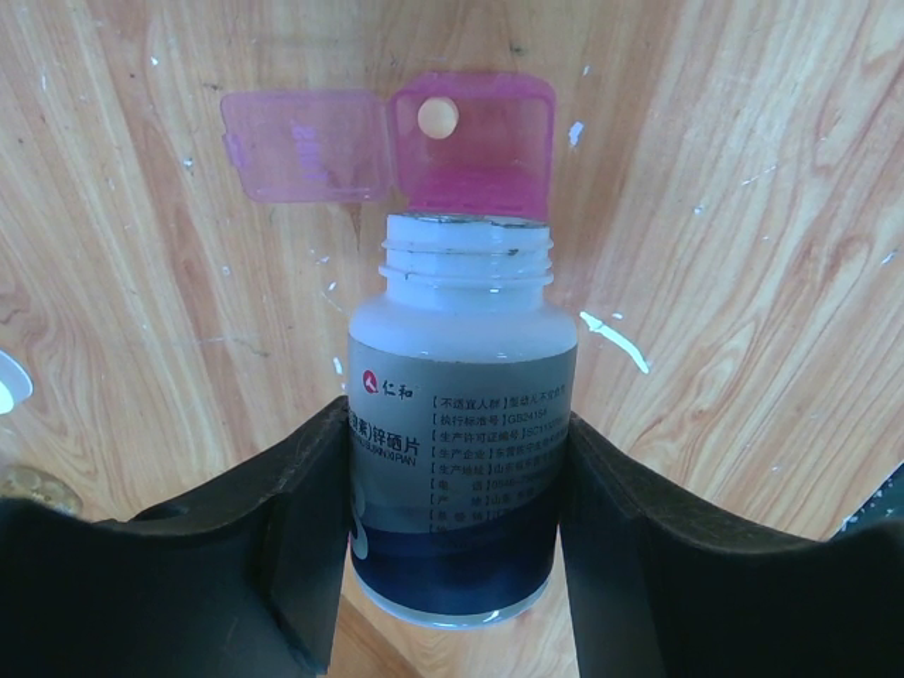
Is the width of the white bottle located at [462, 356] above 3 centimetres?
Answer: Yes.
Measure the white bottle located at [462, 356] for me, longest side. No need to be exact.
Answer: 8 centimetres.
